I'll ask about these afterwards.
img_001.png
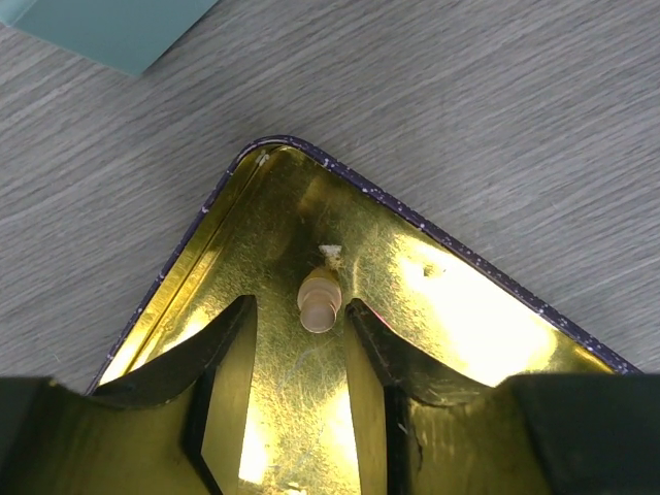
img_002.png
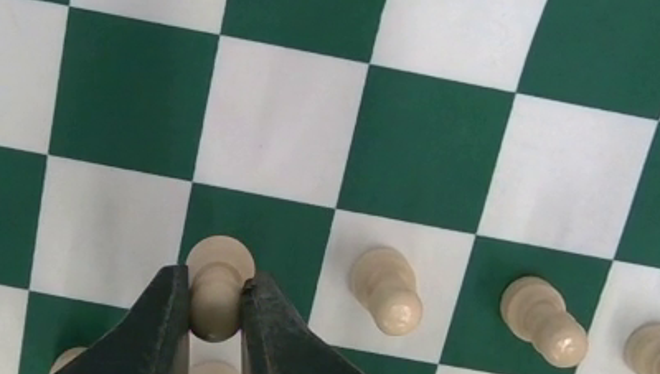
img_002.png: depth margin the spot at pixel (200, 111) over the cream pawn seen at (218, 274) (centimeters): 3.9
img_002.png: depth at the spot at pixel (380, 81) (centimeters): 17.8
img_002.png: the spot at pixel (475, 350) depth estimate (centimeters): 19.8
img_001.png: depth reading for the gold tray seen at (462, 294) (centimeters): 17.2
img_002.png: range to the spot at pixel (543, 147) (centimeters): 18.7
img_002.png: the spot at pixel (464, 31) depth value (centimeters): 17.8
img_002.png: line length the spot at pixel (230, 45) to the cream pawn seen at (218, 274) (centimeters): 6.3
